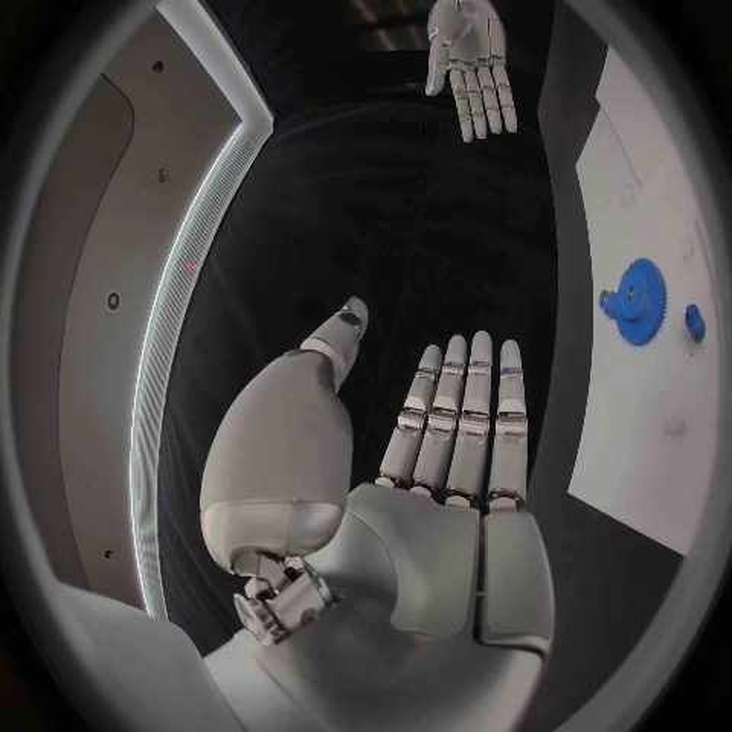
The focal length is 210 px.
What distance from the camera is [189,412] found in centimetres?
71.7

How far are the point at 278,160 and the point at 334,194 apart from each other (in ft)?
1.70

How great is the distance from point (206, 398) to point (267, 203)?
731 mm

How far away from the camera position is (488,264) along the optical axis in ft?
1.63

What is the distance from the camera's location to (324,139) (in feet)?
2.41

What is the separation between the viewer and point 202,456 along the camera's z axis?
2.168 feet

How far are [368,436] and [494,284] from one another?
481 millimetres

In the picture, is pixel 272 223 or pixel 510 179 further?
pixel 272 223

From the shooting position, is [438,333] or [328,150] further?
[328,150]

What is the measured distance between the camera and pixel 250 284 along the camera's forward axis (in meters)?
0.70

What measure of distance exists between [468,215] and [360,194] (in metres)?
0.36

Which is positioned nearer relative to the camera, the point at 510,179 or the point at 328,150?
the point at 510,179

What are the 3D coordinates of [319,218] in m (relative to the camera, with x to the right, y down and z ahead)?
(-0.178, -0.416, 0.649)

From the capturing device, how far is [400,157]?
59.6 cm

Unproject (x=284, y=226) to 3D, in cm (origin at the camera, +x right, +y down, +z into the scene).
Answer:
(-33.3, -43.5, 69.6)

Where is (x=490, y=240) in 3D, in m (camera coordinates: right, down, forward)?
(0.352, -0.295, 0.503)

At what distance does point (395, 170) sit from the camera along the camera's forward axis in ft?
1.94

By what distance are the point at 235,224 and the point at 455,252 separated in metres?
1.00

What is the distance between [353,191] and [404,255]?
304 millimetres

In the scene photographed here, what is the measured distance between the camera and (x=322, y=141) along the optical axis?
736mm

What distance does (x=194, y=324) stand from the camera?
0.79 meters
